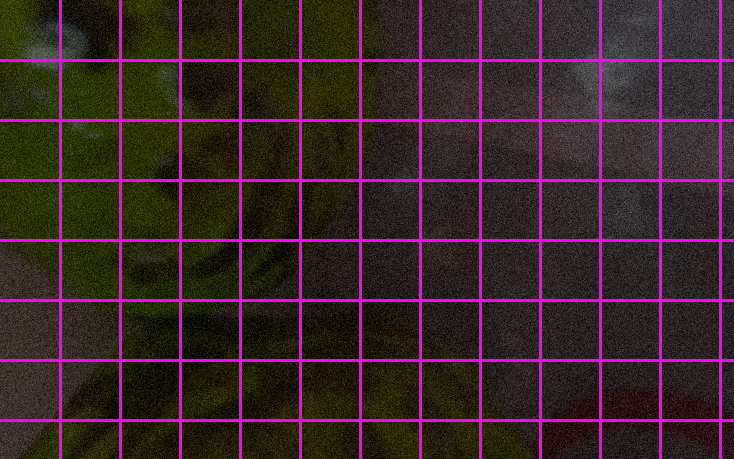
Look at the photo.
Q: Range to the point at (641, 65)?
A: 10.1 cm
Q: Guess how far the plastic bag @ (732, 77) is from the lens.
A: 9.7 cm
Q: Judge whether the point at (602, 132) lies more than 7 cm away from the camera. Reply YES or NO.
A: YES
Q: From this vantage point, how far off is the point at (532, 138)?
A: 10.6 cm
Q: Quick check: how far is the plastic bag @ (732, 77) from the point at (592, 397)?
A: 5.5 cm
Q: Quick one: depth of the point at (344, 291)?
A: 11.3 cm
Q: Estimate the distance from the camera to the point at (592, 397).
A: 9.9 cm
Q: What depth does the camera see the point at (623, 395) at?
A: 9.7 cm
